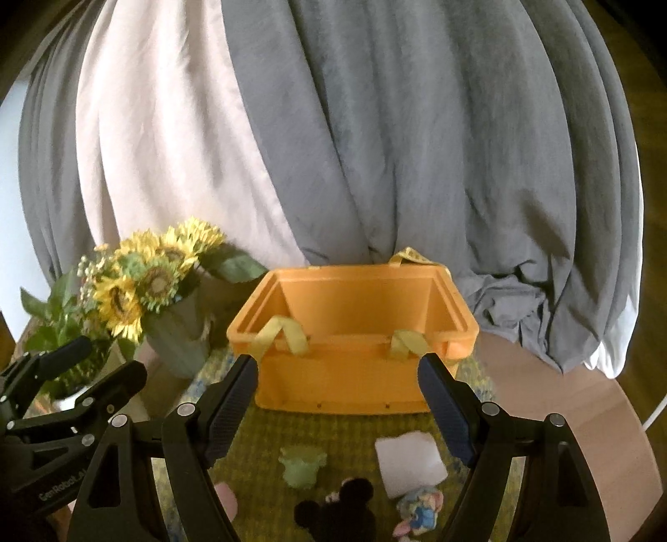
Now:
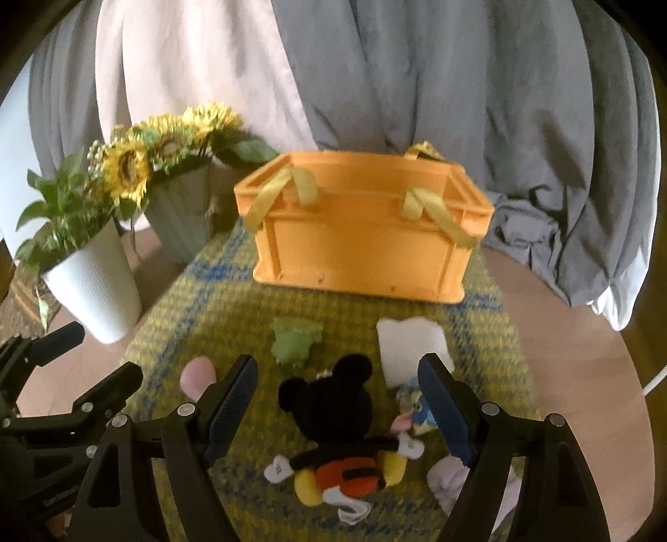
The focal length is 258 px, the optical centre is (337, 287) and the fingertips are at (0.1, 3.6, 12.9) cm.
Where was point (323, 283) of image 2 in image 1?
[322, 408]
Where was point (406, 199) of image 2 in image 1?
[392, 344]
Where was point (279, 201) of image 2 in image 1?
[271, 349]
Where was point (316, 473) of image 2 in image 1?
out of view
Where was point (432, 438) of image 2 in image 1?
[429, 535]
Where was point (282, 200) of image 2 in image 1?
[274, 348]
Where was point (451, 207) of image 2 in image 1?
[436, 341]
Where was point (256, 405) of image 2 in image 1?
[275, 520]
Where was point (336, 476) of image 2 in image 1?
out of view
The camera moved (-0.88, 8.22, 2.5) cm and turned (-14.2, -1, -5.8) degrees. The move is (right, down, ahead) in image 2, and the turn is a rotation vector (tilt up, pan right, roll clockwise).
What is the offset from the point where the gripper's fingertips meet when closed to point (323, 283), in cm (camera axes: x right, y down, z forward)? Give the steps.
Same point in image 1: (322, 408)
Lens distortion: too large to triangulate
Depth ≈ 33.1 cm
Right of the camera = (x - centre x) * depth / focal length = (323 - 337) * 33.1 / 258 = -1.8 cm
Down from the camera = (y - centre y) * depth / focal length = (283 - 287) * 33.1 / 258 = -0.5 cm
From the fingertips = (right, down, depth) - fingertips = (-1.8, -0.5, 33.1) - (0.1, 3.6, 12.9) = (-1.9, -4.1, 20.2) cm
If I closed now, would that point be between the fingertips? no
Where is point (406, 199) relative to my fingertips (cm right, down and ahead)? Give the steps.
Same point in image 1: (392, 344)
Lens distortion: too large to triangulate
Depth ≈ 22.6 cm
Right of the camera ≈ 6.5 cm
Down from the camera ≈ -8.2 cm
From the fingertips = (right, down, depth) - fingertips = (6.5, -8.2, 22.6) - (0.1, 3.6, 12.9) = (6.4, -11.8, 9.7) cm
If I closed now, would that point be between the fingertips? no
